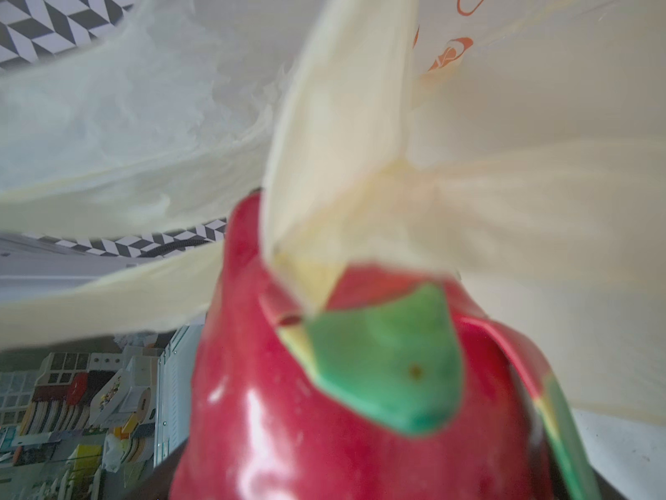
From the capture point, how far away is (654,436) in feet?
0.487

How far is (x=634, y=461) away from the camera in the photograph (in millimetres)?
152

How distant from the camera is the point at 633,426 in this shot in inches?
6.13

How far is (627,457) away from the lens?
154 mm

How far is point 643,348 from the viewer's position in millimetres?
161

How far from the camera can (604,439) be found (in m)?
0.163

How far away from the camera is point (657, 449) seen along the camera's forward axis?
0.146 metres
